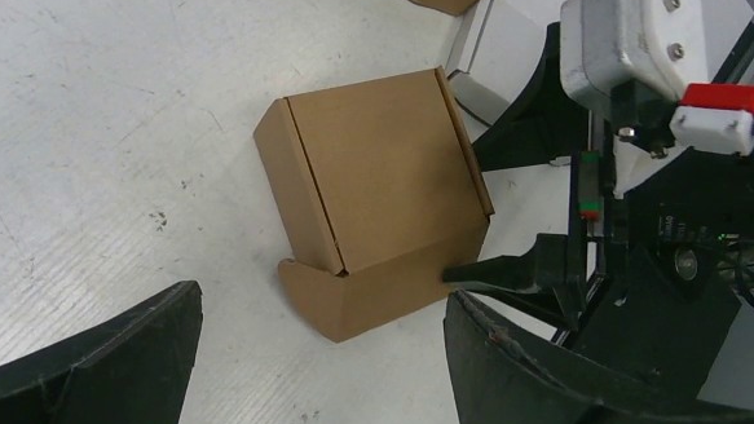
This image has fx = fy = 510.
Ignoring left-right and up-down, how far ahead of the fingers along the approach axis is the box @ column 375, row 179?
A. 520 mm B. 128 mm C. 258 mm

B

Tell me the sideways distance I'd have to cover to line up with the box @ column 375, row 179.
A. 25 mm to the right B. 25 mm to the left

A

